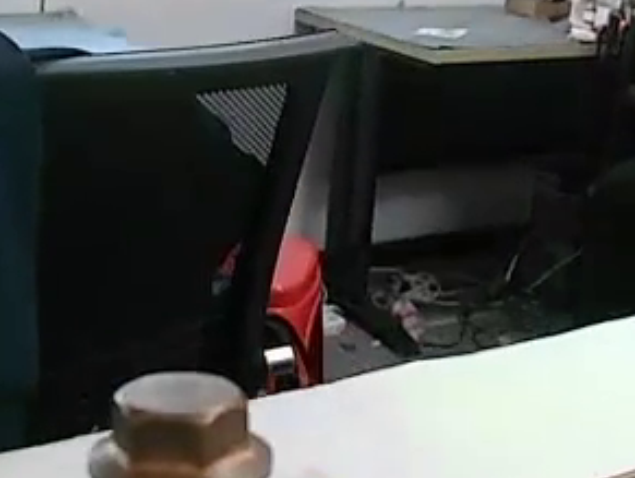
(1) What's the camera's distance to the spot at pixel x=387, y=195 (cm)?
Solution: Approximately 269.8 centimeters.
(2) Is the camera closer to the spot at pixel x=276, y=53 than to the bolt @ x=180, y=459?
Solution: No.
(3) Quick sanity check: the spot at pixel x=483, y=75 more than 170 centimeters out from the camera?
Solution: Yes.
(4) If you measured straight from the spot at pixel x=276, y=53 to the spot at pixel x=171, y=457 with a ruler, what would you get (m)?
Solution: Approximately 0.565 meters.
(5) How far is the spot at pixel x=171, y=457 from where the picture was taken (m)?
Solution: Approximately 0.119 meters.
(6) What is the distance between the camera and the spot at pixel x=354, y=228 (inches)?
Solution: Approximately 99.4 inches.
